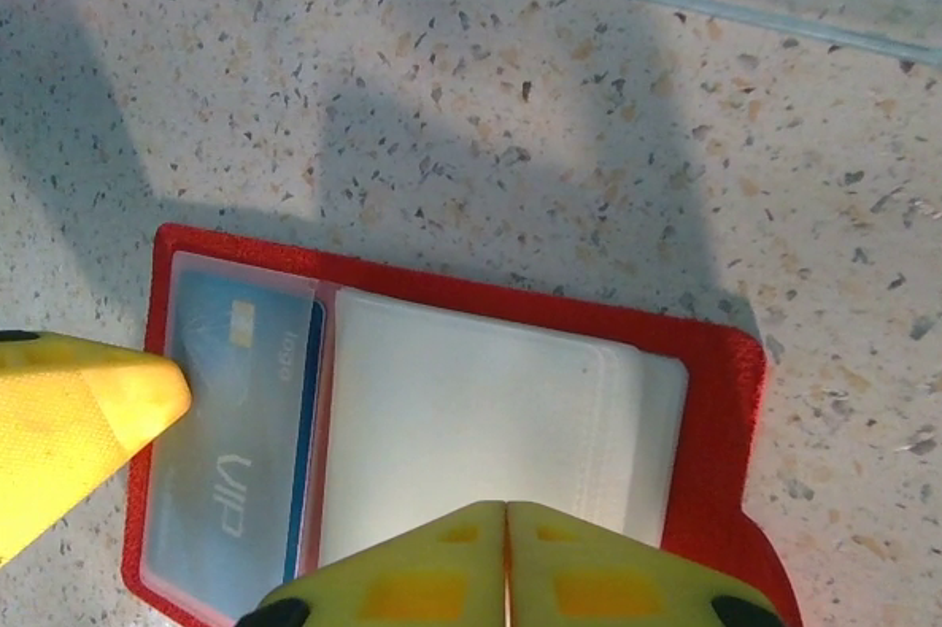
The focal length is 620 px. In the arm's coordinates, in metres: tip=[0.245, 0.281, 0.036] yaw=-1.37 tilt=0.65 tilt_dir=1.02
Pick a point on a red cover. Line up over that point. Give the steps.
Red cover: pixel (709, 530)
Where the gripper would land: (559, 496)
Gap right in the picture ≈ 0.025 m
Gap up in the picture ≈ -0.003 m
Picture right, in the arm's axes = (cos(yaw), sin(yaw)) = (cos(-1.37), sin(-1.37)) = (0.199, -0.980)
Picture up, in the arm's axes = (-sin(yaw), cos(yaw)) = (0.980, 0.199)
Move = gap right × picture right + gap up × picture up = 0.025 × (0.199, -0.980) + (-0.003) × (0.980, 0.199) = (0.002, -0.025) m
Target = tip + move = (0.245, 0.281) + (0.002, -0.025) = (0.247, 0.256) m
Distance to move = √(0.002² + (-0.025)²) = 0.025 m
Lined up before moving (within 0.02 m)? 0.025 ≥ 0.02, so no
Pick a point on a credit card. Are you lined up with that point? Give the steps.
Credit card: pixel (229, 470)
Where the gripper would land: (559, 496)
Gap right in the picture ≈ -0.094 m
Gap up in the picture ≈ -0.009 m (as if seen from straight overhead; perspective puts the point's pixel above the landing spot)
Picture right, in the arm's axes = (cos(yaw), sin(yaw)) = (cos(-1.37), sin(-1.37)) = (0.199, -0.980)
Picture up, in the arm's axes = (-sin(yaw), cos(yaw)) = (0.980, 0.199)
Move = gap right × picture right + gap up × picture up = -0.094 × (0.199, -0.980) + (-0.009) × (0.980, 0.199) = (-0.028, 0.090) m
Target = tip + move = (0.245, 0.281) + (-0.028, 0.090) = (0.217, 0.371) m
Distance to move = √((-0.028)² + 0.090²) = 0.094 m
Lined up (within 0.02 m)? 0.094 ≥ 0.02, so no
